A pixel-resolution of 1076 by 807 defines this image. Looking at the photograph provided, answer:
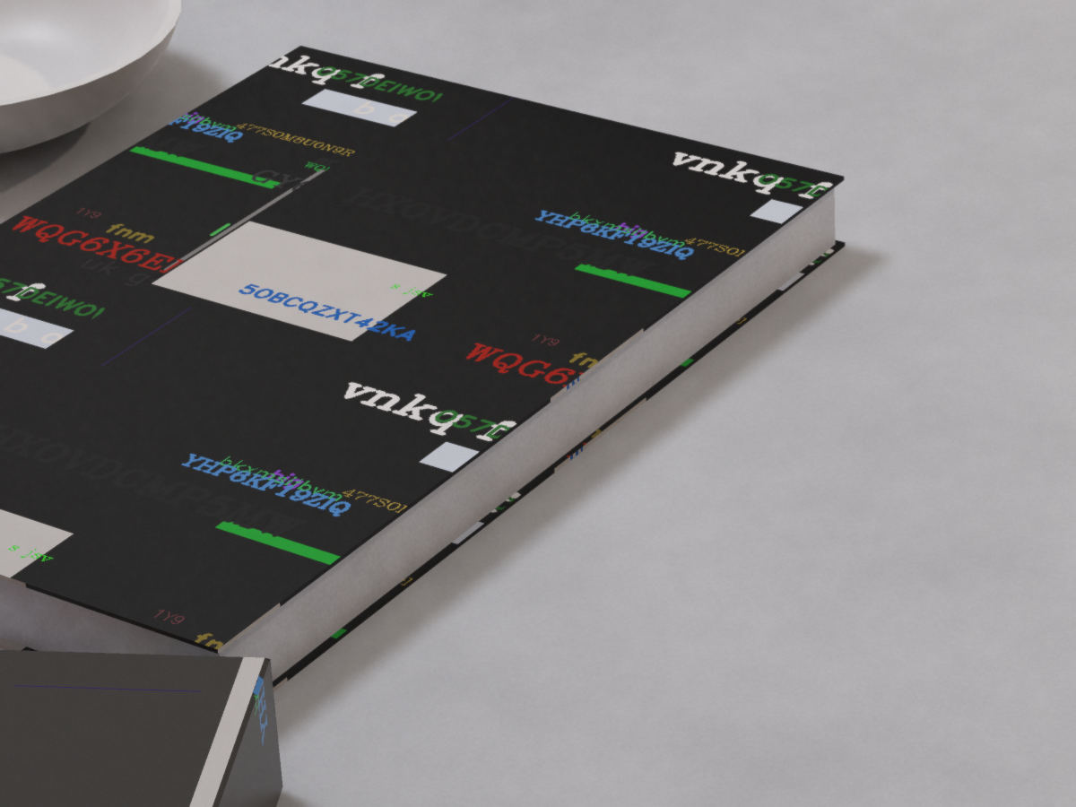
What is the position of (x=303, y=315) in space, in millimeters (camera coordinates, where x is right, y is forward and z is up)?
(-52, 868, 20)

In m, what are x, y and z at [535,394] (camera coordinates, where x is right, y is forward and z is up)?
(0.000, 0.831, 0.002)

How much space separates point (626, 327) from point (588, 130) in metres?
0.10

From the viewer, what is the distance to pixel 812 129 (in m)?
0.98

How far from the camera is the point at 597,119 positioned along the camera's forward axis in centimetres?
95.0

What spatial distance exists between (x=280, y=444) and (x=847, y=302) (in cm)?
15.3

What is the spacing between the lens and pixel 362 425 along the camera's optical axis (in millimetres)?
823

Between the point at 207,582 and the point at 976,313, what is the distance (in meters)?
0.21

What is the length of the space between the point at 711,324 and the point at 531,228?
49mm

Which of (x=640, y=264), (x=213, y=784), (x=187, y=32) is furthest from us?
(x=187, y=32)

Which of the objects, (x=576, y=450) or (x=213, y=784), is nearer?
(x=213, y=784)

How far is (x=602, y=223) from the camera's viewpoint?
2.954 ft

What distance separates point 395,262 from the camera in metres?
0.89

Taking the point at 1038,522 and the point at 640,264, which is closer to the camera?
the point at 1038,522

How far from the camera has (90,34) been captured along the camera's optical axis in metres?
1.03

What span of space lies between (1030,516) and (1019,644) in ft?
0.16

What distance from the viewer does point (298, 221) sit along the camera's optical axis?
910 millimetres

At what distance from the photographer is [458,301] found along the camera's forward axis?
87.0 cm

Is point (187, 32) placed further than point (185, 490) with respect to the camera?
Yes

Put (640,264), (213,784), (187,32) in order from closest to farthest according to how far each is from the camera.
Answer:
(213,784), (640,264), (187,32)

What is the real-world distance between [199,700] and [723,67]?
35.4cm

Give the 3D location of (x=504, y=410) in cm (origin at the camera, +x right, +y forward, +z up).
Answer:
(-0.7, 82.6, -0.1)

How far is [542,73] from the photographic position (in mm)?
1020
